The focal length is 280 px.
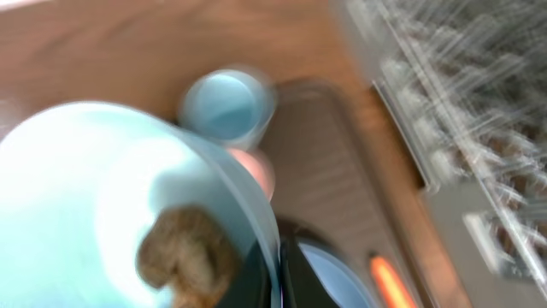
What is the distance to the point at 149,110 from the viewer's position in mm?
356

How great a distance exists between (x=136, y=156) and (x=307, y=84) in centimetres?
28.3

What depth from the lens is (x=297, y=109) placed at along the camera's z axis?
1.202ft

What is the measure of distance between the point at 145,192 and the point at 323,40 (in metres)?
0.35

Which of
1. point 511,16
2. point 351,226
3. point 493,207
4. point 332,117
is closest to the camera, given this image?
point 493,207

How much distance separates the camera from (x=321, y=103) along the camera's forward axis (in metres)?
0.37

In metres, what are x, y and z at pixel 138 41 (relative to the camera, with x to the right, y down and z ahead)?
(-0.190, -0.156, 0.381)

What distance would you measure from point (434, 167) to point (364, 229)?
11.0cm

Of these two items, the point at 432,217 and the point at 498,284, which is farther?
the point at 432,217

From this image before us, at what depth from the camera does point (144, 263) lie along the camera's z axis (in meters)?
0.13

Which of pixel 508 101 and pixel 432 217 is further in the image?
pixel 508 101

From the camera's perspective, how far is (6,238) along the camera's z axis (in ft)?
0.34

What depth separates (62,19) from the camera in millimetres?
382

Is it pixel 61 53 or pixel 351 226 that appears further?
pixel 61 53

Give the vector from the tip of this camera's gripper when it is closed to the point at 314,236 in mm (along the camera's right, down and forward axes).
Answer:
(46, 62, 230)

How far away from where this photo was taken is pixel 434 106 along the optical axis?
0.31 metres

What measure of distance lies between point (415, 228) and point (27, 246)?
0.36 meters

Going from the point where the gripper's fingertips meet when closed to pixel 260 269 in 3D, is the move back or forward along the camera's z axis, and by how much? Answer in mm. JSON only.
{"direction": "back", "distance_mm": 25}

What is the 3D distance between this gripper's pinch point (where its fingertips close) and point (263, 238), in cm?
1.2

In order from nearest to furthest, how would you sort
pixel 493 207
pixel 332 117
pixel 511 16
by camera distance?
pixel 493 207 < pixel 332 117 < pixel 511 16

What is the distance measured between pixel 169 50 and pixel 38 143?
0.31m

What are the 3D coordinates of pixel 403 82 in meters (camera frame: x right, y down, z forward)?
(0.157, -0.088, 0.340)

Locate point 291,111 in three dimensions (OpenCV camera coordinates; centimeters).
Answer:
(2.1, -5.6, 36.5)

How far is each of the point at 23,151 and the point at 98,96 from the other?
29.6 cm

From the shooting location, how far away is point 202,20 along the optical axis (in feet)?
1.30

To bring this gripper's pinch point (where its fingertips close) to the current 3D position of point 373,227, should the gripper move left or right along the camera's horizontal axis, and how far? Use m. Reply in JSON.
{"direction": "right", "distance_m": 0.117}

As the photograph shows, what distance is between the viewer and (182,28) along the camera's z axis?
1.283 feet
